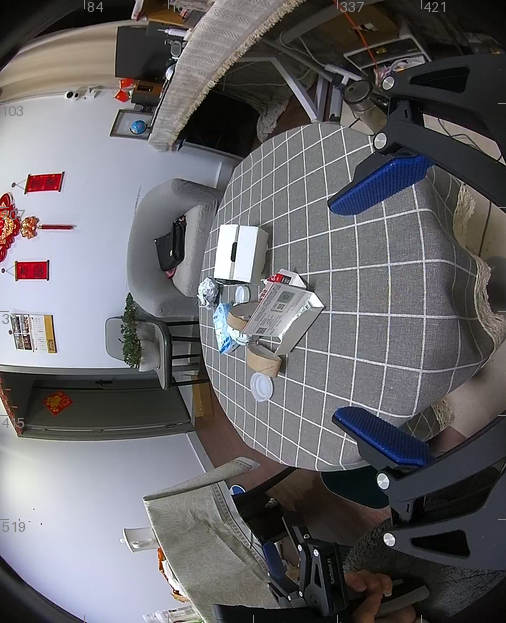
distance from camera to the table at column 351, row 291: 0.21 m
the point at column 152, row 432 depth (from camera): 2.11 m
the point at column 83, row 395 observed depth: 2.10 m
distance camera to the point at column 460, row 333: 0.14 m
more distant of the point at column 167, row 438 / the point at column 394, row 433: the point at column 167, row 438
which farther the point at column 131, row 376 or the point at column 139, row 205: the point at column 131, row 376
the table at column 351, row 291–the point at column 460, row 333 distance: 0.11 m
